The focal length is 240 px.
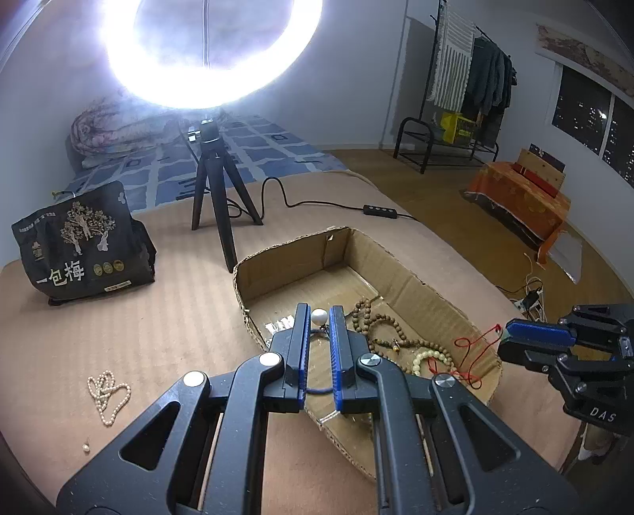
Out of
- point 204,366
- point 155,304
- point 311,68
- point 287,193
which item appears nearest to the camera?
point 204,366

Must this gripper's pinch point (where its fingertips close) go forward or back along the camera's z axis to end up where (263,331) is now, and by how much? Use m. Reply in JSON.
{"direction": "forward", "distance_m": 0.116}

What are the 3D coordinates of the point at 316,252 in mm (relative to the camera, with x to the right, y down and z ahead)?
(-2, 3, 307)

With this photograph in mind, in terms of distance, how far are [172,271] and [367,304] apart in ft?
0.887

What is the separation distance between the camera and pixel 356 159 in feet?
5.641

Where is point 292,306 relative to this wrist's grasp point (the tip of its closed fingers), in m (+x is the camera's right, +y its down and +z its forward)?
(-0.029, 0.029, 0.147)

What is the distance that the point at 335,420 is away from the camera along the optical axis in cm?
18.2

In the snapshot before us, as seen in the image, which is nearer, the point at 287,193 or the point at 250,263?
the point at 250,263

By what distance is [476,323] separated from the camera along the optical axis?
28.4 centimetres

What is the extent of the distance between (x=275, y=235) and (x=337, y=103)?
1.601 metres

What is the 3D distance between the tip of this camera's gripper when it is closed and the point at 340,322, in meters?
0.029

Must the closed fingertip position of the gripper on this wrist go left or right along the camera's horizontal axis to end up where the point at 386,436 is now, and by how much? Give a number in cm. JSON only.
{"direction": "right", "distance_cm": 1.8}

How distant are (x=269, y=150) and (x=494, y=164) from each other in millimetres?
1466

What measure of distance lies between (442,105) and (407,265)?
5.945ft

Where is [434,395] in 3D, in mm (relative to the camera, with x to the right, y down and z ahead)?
(35, 44, 59)

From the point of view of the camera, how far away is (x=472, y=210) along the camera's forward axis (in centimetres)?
132.5

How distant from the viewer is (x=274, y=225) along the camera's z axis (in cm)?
41.2

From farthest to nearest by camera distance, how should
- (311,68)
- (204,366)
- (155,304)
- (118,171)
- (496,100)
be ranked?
1. (496,100)
2. (311,68)
3. (118,171)
4. (155,304)
5. (204,366)

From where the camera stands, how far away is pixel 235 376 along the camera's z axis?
0.223 ft

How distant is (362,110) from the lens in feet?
5.571

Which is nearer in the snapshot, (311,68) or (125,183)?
(125,183)

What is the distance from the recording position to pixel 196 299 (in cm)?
27.5

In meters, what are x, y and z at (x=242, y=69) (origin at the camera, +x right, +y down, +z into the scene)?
(-0.086, -0.206, 0.211)

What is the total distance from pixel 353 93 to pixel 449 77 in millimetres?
797

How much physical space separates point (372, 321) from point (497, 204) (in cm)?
152.3

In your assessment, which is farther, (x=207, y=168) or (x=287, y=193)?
(x=287, y=193)

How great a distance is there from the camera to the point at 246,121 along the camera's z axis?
3.742ft
